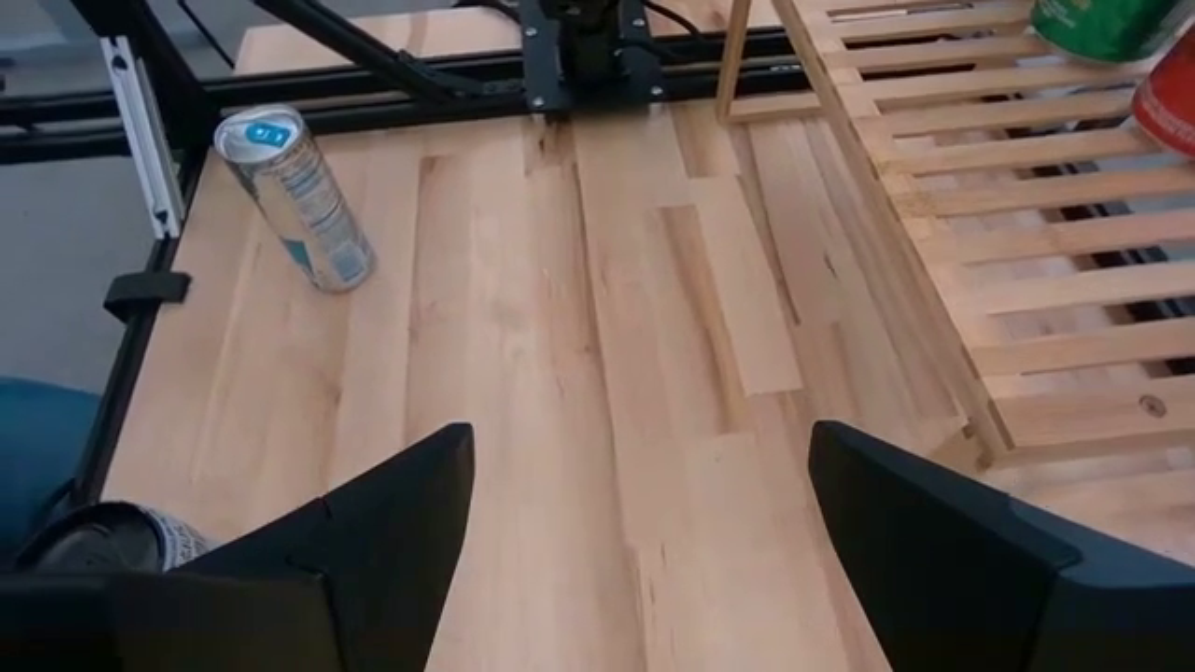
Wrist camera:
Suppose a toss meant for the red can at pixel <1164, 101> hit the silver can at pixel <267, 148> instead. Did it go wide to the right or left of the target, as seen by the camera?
left
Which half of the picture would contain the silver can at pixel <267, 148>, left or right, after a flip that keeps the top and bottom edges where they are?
right
